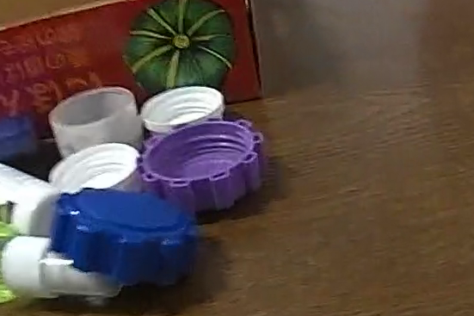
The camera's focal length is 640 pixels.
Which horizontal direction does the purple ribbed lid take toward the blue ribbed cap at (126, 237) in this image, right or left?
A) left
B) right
A
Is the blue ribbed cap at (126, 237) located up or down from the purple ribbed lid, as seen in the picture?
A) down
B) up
A
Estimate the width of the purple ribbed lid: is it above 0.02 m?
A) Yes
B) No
A
